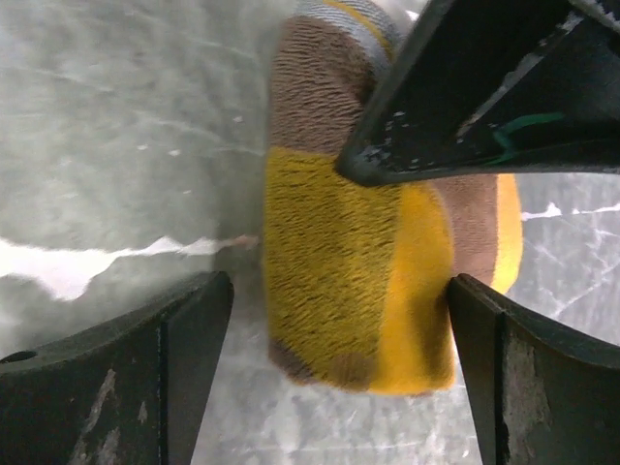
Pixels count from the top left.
From this vantage point, how far off is the spot at pixel (464, 172)? ~11.4cm
From this vantage point, how far off is the spot at pixel (302, 434)? ~19.3cm
From this vantage point, how far off is the spot at pixel (40, 295)? ~12.9cm
From this vantage point, how far off is the spot at pixel (488, 78)? ~9.2cm
